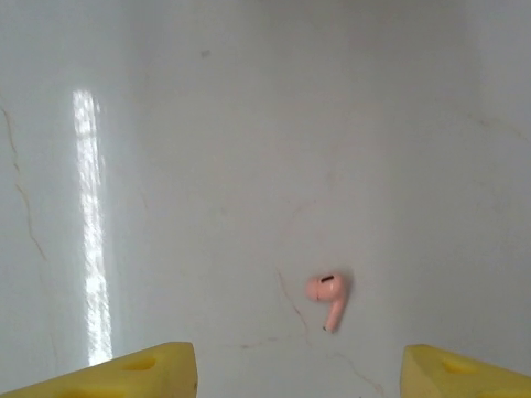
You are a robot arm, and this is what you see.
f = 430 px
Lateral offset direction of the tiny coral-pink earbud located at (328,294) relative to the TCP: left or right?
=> right
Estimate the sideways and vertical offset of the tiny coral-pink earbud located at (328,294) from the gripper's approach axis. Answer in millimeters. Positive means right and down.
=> [16, 71]
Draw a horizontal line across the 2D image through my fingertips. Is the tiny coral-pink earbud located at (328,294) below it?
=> no
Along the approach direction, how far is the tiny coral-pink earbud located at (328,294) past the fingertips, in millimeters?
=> 115
